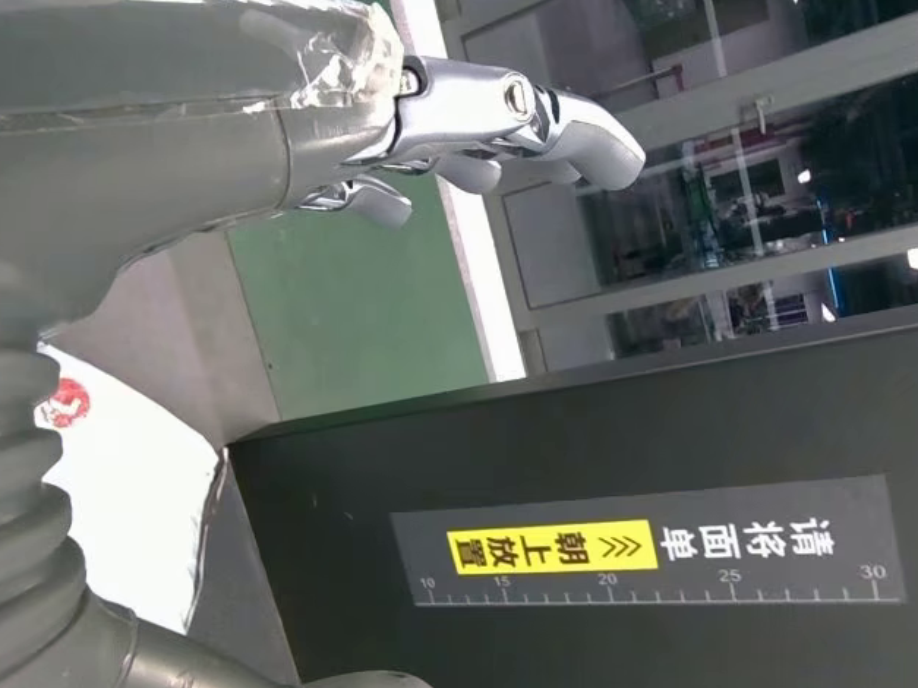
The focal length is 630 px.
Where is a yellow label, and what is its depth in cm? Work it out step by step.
Pixel: (587, 546)
Opposite edges: (452, 555), (653, 543)
Span in the image = sqrt((653 - 452)**2 + (555 - 543)**2) = 201 px
Physical span ~ 9.2 cm
Distance from the camera = focal length * physical span / span in the image = 630 * 9.2 / 201 = 28.8 cm
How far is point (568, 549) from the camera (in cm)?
27.0
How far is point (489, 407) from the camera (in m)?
0.275
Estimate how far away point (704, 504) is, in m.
0.244
